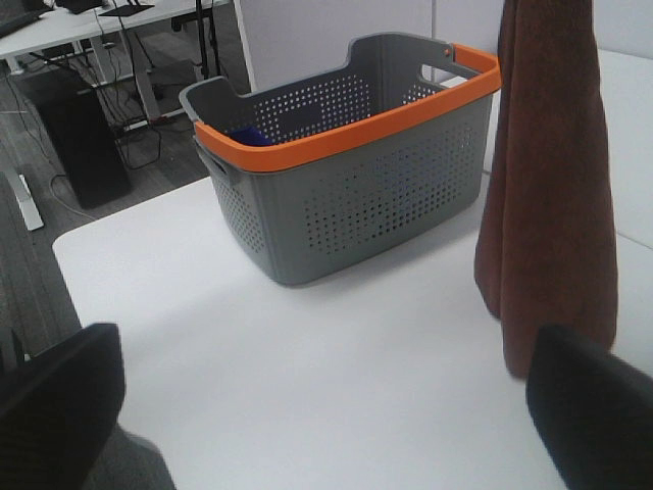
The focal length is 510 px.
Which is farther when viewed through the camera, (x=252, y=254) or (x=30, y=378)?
(x=252, y=254)

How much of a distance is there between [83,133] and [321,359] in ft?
6.282

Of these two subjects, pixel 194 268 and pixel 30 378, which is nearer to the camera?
pixel 30 378

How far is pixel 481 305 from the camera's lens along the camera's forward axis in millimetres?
458

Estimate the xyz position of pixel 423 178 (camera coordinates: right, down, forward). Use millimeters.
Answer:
(97, -49, 509)

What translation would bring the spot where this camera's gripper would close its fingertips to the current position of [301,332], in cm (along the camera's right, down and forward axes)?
(-2.4, 6.7, 35.6)

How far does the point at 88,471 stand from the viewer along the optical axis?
0.105m

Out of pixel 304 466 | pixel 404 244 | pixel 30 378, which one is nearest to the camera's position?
pixel 30 378

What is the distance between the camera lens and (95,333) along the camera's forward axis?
0.352 ft

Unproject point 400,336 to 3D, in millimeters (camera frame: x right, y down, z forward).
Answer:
(65, 96, 451)

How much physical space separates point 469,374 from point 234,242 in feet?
0.979

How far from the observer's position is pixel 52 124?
1.950m

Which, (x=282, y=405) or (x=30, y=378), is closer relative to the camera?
(x=30, y=378)

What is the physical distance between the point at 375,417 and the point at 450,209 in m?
0.241

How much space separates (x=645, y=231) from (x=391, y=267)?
0.796 ft

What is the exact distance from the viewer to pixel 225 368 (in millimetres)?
464

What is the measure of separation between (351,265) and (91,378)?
428 millimetres

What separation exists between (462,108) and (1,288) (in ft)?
6.242

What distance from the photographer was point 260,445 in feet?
1.324

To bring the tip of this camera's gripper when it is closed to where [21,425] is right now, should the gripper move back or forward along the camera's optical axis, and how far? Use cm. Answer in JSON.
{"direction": "back", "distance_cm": 3.8}

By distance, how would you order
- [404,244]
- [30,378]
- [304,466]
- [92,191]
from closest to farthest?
[30,378]
[304,466]
[404,244]
[92,191]

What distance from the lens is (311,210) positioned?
1.528 feet

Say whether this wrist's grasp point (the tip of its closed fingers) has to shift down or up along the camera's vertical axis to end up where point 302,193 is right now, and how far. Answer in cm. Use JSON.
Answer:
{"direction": "up", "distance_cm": 6.1}

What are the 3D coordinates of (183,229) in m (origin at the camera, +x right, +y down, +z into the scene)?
(-0.174, 0.002, 0.619)

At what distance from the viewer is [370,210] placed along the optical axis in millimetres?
497

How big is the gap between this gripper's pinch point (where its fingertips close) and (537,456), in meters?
0.312

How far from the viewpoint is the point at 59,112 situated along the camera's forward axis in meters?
1.948
